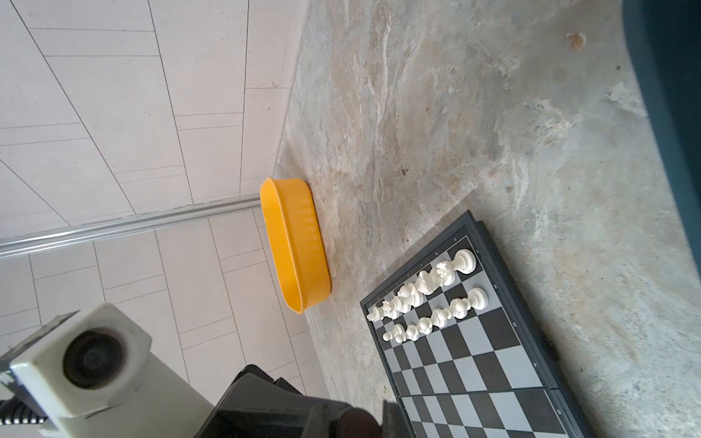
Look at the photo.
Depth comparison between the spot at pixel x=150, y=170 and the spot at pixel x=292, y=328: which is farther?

The spot at pixel x=292, y=328

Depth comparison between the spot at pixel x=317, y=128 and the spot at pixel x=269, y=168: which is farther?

The spot at pixel x=269, y=168

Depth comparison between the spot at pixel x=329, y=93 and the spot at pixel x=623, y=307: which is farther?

The spot at pixel x=329, y=93

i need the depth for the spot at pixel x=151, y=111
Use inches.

22.4 inches

